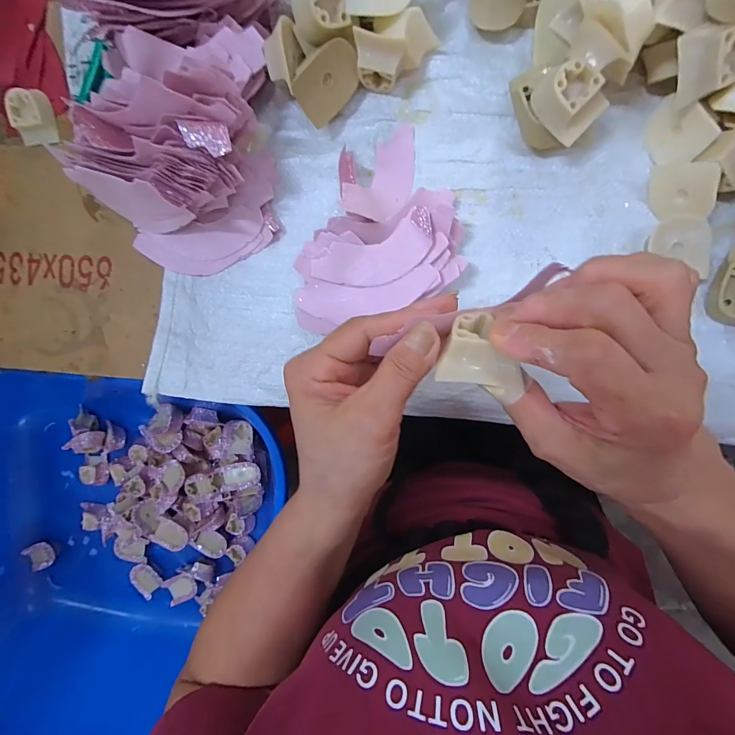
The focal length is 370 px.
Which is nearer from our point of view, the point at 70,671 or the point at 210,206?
the point at 210,206

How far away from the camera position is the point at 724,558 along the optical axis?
0.19m

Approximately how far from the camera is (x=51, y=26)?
338 mm

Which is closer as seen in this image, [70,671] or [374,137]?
[374,137]

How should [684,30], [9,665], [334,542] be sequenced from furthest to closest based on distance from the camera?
1. [9,665]
2. [684,30]
3. [334,542]

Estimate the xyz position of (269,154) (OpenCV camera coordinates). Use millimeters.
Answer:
(-88, -190, 331)

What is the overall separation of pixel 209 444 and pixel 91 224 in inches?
12.16

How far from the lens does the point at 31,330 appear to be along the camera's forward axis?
36.0 cm

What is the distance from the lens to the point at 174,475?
54.0cm

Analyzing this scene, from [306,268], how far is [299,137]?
0.12m

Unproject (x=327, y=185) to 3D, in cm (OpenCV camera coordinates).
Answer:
(-3.6, -16.3, 33.2)

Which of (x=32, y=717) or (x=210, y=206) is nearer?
(x=210, y=206)

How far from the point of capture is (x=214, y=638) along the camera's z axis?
0.25 metres

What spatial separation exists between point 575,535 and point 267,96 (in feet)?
1.52

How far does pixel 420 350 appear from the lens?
0.604 ft

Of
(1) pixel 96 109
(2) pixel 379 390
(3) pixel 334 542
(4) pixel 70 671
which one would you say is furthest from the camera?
(4) pixel 70 671

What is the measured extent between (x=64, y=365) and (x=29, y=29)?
30.3 cm

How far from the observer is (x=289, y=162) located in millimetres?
332

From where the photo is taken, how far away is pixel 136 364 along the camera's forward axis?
36.3 centimetres

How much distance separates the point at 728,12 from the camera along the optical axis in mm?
226

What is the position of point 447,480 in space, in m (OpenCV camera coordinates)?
(0.088, 0.123, 0.399)

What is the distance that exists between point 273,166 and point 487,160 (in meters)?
0.19

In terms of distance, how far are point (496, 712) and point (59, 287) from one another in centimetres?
46.4
